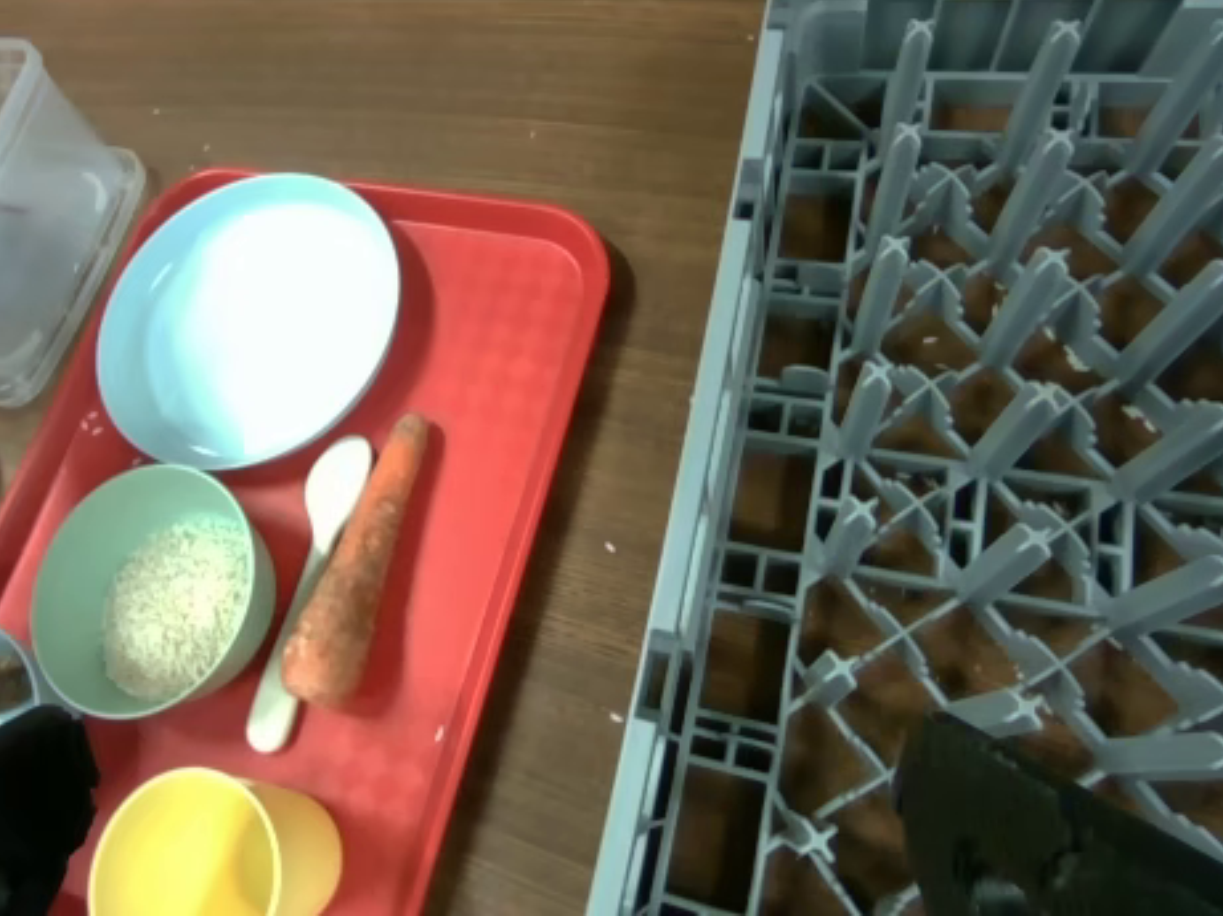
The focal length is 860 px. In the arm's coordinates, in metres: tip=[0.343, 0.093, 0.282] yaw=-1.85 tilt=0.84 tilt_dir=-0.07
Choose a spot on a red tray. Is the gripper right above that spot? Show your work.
Red tray: at (502, 261)
Spot straight below the gripper: (628, 777)
Error right in the image ≈ -0.062 m
Error up in the image ≈ 0.261 m
Image right, in the arm's axes = (cos(yaw), sin(yaw)) = (cos(-1.85), sin(-1.85)) = (-0.276, -0.961)
Image up, in the arm's axes = (-sin(yaw), cos(yaw)) = (0.961, -0.276)
Move = error right × image right + error up × image up = -0.062 × (-0.276, -0.961) + 0.261 × (0.961, -0.276) = (0.268, -0.012) m
Goal = tip + move = (0.343, 0.093) + (0.268, -0.012) = (0.611, 0.081) m
Length of the move = √(0.268² + (-0.012)²) = 0.268 m
Lined up (within 0.02 m)? 0.268 ≥ 0.02, so no
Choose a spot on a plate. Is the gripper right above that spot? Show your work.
Plate: at (253, 304)
Spot straight below the gripper: (628, 777)
Error right in the image ≈ -0.210 m
Error up in the image ≈ 0.254 m
Image right, in the arm's axes = (cos(yaw), sin(yaw)) = (cos(-1.85), sin(-1.85)) = (-0.276, -0.961)
Image up, in the arm's axes = (-sin(yaw), cos(yaw)) = (0.961, -0.276)
Move = error right × image right + error up × image up = -0.210 × (-0.276, -0.961) + 0.254 × (0.961, -0.276) = (0.302, 0.132) m
Goal = tip + move = (0.343, 0.093) + (0.302, 0.132) = (0.645, 0.225) m
Length of the move = √(0.302² + 0.132²) = 0.330 m
Lined up (within 0.02 m)? 0.330 ≥ 0.02, so no
